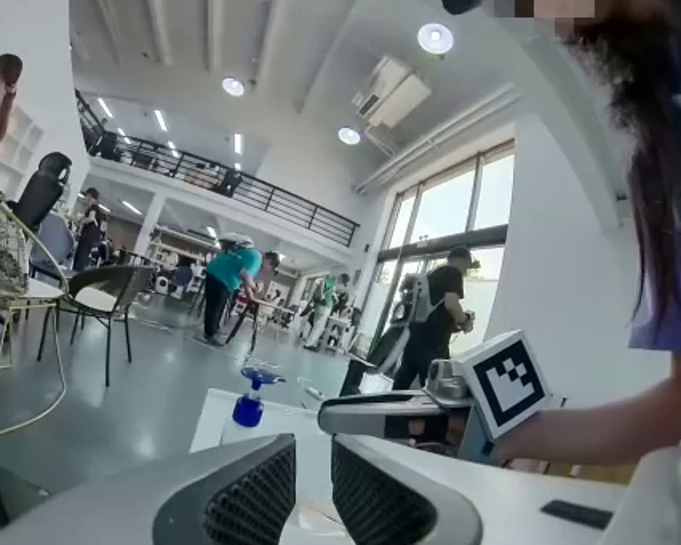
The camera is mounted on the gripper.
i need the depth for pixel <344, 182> Around 22.2 feet
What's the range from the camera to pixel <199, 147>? Around 20.1 feet
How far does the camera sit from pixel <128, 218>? Around 19.3 feet
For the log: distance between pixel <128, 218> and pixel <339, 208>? Around 20.9 feet
